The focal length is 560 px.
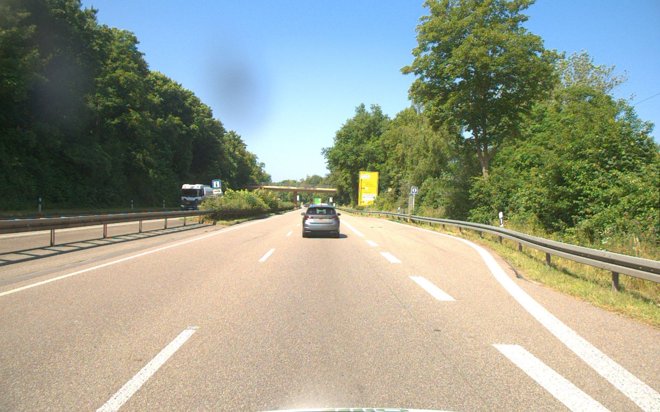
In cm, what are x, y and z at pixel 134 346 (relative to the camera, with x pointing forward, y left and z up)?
(597, 215, -148)

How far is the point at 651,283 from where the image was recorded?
31.8 feet

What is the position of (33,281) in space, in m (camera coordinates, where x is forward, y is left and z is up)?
(10.53, 5.74, -1.43)

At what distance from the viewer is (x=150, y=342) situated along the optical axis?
613cm

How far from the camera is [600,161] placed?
14.9 metres

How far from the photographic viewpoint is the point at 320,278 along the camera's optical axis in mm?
11575

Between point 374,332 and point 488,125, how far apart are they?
2413 centimetres

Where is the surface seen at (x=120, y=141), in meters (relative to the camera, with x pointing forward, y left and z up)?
(69.11, 26.73, 7.24)

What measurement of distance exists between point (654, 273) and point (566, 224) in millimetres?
9267

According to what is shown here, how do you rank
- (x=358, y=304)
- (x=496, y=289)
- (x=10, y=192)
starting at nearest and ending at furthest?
(x=358, y=304) < (x=496, y=289) < (x=10, y=192)

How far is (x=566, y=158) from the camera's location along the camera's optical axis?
15802 millimetres

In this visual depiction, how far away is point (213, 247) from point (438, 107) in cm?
1546

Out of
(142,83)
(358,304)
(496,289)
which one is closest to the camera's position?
(358,304)

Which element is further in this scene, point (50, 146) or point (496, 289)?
point (50, 146)

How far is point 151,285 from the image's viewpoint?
33.8 feet

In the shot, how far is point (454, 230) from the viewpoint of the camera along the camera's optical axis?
32150 millimetres

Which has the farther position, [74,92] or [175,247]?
[74,92]

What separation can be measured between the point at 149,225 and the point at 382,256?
16.9 m

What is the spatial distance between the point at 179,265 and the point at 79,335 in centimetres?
741

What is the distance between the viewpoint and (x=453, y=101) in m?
28.1

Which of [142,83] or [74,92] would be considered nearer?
[74,92]

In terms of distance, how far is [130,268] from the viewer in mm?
12845

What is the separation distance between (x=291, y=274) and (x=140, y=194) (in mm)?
64426
